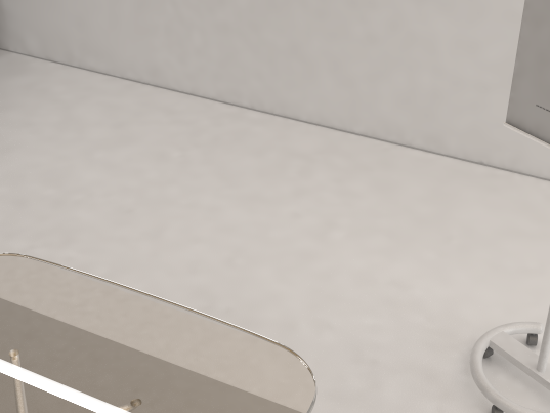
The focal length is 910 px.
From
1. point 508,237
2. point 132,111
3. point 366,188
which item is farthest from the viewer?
point 132,111

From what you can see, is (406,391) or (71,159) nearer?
(406,391)

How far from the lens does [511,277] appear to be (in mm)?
4161

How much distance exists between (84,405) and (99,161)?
2.63m

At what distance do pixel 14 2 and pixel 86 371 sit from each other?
3971 millimetres

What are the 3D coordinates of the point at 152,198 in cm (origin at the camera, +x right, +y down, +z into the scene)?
(-63, -4, 468)

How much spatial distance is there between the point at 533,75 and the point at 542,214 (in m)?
1.68

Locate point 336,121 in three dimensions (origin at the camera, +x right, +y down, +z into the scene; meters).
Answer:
(0.36, -0.49, 5.27)

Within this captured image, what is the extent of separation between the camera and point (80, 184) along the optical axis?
4.78 meters

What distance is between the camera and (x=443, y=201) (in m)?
4.67

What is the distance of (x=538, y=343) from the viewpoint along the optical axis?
3.80 meters

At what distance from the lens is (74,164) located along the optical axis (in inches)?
195

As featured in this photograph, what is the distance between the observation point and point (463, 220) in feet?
14.9

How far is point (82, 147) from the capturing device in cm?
511

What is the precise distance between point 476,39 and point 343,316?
1666mm

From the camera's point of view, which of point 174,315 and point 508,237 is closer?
point 174,315

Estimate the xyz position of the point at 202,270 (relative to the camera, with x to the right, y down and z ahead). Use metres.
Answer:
(-0.34, 0.29, 4.19)

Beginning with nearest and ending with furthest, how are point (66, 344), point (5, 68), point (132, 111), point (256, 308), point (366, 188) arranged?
1. point (66, 344)
2. point (256, 308)
3. point (366, 188)
4. point (132, 111)
5. point (5, 68)

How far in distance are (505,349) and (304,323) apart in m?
0.83

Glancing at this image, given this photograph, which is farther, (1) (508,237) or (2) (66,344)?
(1) (508,237)

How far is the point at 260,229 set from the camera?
4459 mm

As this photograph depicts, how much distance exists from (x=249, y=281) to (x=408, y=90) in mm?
1531

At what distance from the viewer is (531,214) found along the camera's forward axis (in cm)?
458
